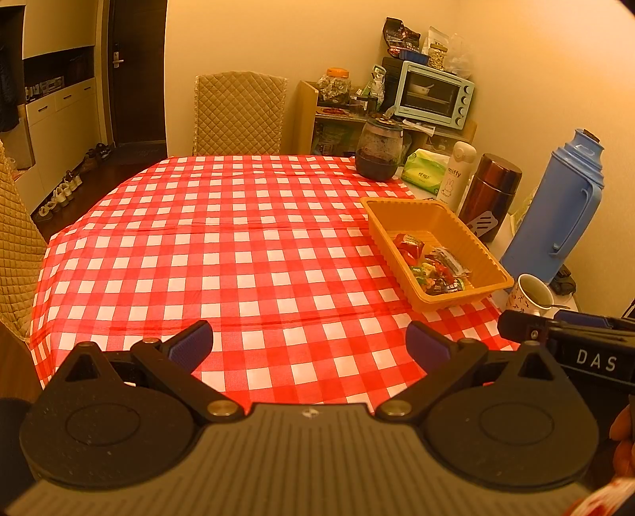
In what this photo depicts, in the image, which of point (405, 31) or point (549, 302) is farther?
point (405, 31)

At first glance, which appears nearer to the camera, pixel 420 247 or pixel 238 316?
pixel 238 316

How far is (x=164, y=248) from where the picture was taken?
0.480 metres

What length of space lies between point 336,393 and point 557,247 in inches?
17.53

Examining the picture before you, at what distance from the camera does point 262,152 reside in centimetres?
137.8

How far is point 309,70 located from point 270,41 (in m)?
0.266

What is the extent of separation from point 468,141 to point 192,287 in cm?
155.7

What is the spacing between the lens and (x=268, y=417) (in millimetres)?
57

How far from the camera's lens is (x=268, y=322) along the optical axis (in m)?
0.393

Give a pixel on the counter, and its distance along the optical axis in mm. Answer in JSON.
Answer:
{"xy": [238, 246], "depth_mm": 510}

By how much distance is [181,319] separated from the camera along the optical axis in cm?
37.3

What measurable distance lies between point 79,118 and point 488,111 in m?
3.222

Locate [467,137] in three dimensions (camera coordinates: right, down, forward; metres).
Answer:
(0.871, -0.621, 1.376)

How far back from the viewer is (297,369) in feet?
1.125

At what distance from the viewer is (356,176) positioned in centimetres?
80.3

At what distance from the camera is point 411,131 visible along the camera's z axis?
1361 mm

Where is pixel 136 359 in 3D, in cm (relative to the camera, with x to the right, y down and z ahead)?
(-5.6, 3.5, 7.9)

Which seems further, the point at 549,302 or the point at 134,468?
the point at 549,302
